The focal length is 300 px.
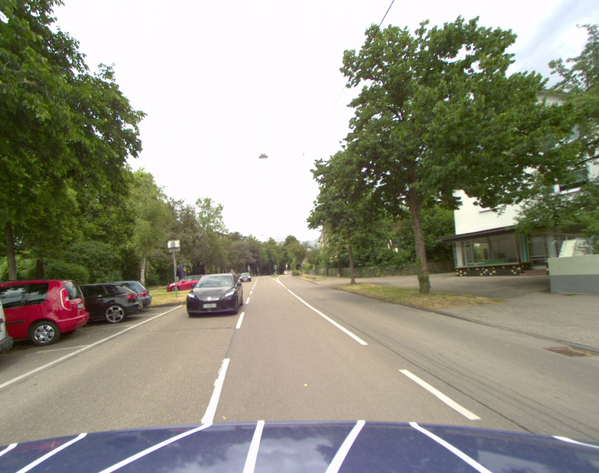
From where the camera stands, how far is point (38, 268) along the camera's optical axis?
933 inches

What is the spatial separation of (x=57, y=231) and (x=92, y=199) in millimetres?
14498

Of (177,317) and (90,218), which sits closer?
(177,317)

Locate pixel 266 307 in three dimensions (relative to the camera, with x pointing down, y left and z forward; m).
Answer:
(3.18, 1.75, 12.89)

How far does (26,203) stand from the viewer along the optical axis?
10.0 meters

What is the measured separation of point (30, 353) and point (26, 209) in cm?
704

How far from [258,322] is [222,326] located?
48.2 inches

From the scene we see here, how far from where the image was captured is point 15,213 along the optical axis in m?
10.0

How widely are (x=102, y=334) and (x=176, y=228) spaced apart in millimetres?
24932

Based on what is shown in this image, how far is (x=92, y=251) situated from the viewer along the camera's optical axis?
2472cm

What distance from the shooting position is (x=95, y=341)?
697 cm

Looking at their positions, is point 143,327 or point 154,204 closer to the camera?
point 143,327

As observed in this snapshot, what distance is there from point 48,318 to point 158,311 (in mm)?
6788

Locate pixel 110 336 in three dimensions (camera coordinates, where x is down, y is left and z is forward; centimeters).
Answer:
(282, 557, 751)

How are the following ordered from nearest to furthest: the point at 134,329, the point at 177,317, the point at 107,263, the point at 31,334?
the point at 31,334
the point at 134,329
the point at 177,317
the point at 107,263

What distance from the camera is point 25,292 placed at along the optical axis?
6107mm

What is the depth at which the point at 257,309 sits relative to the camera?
12.0m

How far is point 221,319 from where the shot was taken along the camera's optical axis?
9959mm

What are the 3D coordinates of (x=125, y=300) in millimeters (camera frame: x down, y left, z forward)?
(2147, 6159, 9217)

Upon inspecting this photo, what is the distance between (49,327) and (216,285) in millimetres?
7034

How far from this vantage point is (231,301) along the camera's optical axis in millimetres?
9829

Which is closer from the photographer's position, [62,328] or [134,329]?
[62,328]

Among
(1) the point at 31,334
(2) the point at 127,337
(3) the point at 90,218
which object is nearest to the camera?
(1) the point at 31,334
